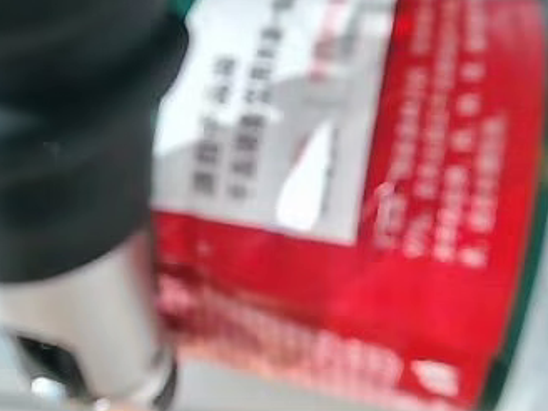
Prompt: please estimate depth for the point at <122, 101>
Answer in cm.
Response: ~6.2 centimetres

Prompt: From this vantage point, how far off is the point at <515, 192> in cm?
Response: ~8.0 centimetres

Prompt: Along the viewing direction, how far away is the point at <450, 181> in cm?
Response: ~8.1 centimetres

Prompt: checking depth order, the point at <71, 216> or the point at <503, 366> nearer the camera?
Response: the point at <71, 216>

